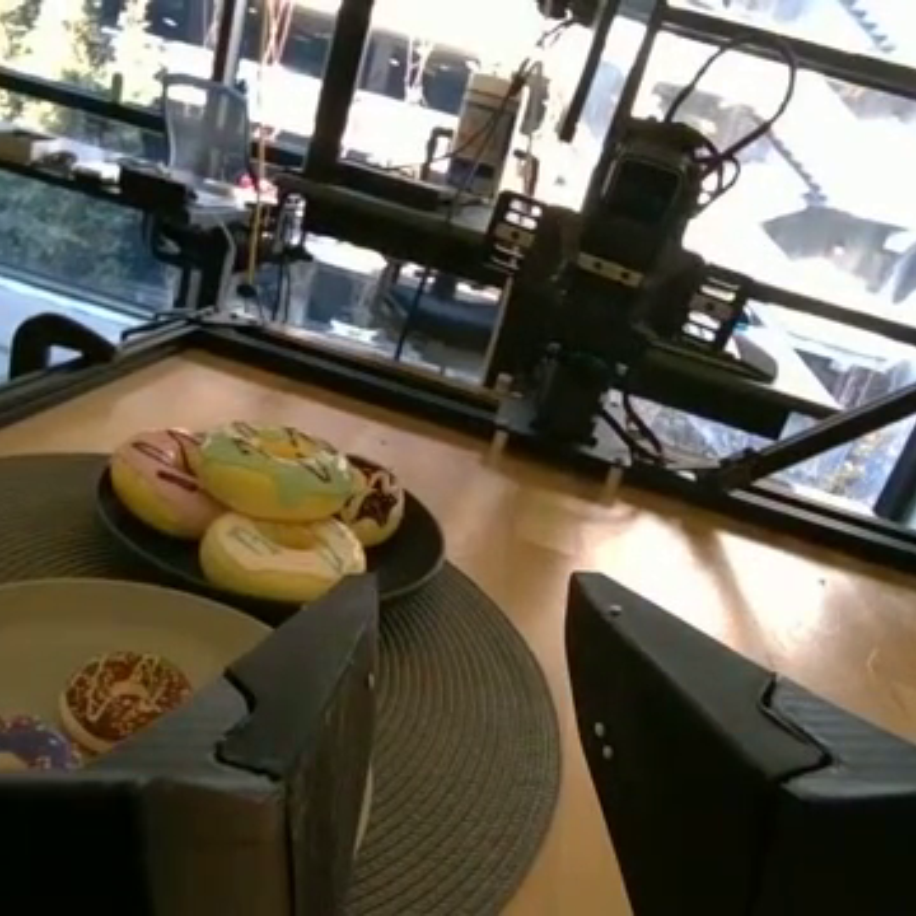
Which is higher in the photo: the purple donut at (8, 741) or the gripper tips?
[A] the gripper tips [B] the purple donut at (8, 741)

A

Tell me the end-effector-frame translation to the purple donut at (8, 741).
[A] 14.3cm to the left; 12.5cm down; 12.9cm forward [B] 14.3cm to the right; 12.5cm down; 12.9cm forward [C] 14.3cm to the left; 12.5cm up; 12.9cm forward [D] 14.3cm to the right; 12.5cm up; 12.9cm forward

A

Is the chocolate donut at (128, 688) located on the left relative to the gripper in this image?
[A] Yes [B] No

A

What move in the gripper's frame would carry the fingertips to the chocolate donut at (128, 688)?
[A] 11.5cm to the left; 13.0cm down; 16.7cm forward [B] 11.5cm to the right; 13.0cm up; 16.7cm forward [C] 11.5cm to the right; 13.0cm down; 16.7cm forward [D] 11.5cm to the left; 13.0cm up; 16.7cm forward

A

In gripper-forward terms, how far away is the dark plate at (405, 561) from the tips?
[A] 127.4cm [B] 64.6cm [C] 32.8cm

C

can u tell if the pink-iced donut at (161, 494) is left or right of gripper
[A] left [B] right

A

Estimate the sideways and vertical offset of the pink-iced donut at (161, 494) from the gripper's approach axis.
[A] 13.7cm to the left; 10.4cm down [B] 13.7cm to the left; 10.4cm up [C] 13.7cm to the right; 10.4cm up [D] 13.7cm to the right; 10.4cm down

A

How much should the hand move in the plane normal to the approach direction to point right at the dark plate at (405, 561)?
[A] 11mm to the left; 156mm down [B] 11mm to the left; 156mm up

A

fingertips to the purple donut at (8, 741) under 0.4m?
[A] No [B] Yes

B

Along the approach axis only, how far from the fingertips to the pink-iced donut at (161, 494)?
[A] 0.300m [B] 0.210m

A

